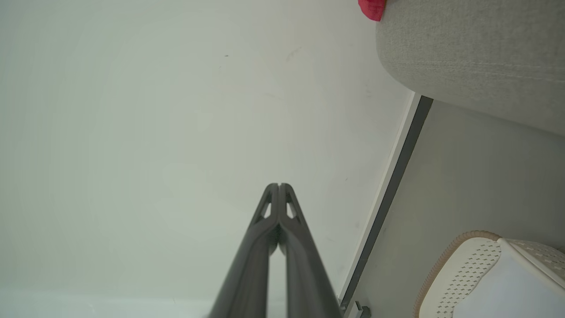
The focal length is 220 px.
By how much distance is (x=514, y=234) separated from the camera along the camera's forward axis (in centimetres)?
40.4

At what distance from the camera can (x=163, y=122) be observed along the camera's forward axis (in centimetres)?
60.5

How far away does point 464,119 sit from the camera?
20.75 inches

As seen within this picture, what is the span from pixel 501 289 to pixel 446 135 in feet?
1.270

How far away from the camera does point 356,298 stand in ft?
3.354

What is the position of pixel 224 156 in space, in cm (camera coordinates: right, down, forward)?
(-18.0, -5.9, 67.1)

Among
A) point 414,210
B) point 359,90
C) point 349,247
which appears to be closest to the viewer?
point 359,90

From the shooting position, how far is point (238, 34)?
51.9 cm

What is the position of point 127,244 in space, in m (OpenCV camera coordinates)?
(-0.590, 0.262, 0.806)

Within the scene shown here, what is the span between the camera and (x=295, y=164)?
703 mm

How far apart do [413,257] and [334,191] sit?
1.066 ft

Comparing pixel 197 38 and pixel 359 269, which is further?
pixel 359 269

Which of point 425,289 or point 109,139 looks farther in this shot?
point 109,139

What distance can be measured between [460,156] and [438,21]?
46.6 centimetres

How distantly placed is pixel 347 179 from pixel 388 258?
0.351 m

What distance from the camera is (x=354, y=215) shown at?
2.704 feet

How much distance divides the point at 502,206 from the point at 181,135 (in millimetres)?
801

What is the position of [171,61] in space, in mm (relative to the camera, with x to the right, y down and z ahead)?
(-279, -286, 535)

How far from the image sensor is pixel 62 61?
505mm

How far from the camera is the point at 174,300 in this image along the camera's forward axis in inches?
38.95

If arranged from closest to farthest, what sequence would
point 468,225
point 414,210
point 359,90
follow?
1. point 468,225
2. point 359,90
3. point 414,210

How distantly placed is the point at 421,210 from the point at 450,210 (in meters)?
0.108

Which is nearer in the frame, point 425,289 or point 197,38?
point 425,289
